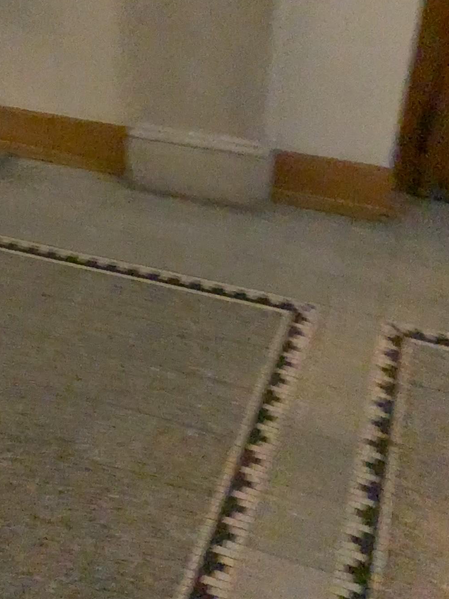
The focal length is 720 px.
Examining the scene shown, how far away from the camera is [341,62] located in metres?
2.75

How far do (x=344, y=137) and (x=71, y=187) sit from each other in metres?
1.21

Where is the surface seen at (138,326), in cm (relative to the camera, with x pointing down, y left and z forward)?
(9, 28, 232)

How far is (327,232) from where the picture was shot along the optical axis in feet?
9.57

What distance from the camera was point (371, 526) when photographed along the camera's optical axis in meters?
1.74

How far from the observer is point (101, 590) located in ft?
5.09

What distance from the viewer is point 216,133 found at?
115 inches

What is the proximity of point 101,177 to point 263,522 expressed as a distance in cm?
197

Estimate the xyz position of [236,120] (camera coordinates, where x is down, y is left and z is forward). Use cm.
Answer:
(-73, -5, 288)

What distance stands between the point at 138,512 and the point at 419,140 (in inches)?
82.4

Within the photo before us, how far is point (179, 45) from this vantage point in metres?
2.78

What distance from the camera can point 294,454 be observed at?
1.91 metres

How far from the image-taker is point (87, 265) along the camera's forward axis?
2611mm

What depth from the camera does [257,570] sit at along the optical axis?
5.32 ft

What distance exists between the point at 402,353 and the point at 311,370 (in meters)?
0.31

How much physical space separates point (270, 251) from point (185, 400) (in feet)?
2.93

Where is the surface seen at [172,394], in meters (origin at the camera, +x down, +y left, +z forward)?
(0.27, 0.15, 2.07)
